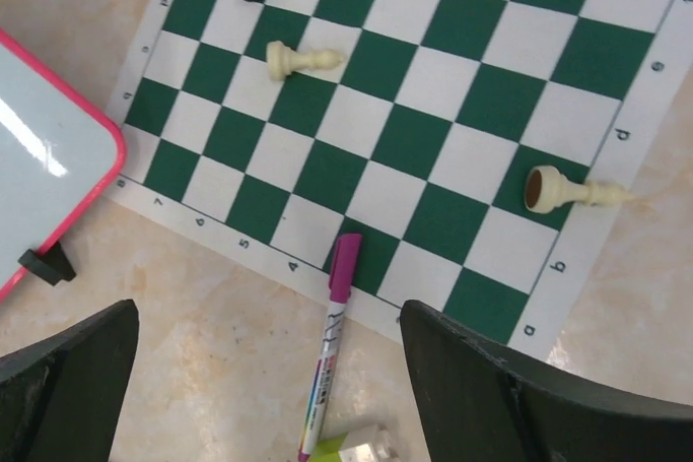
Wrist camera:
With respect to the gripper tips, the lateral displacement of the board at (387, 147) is 0.07 m right.
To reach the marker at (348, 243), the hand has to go right.
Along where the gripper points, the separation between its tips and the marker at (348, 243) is 0.09 m.
